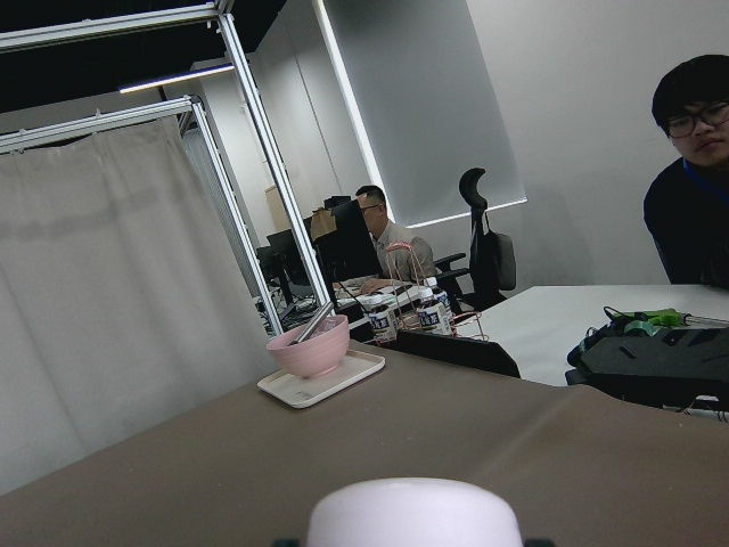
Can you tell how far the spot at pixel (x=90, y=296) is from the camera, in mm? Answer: The spot at pixel (x=90, y=296) sits about 1736mm away.
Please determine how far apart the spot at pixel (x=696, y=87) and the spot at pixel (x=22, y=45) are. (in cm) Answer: Estimated: 147.3cm.
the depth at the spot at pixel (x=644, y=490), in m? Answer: 0.483m.
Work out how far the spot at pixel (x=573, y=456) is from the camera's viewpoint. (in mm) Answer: It's roughly 571mm from the lens.
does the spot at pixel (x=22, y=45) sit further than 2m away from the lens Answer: No
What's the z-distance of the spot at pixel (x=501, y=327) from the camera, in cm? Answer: Roughly 142.8cm from the viewpoint.
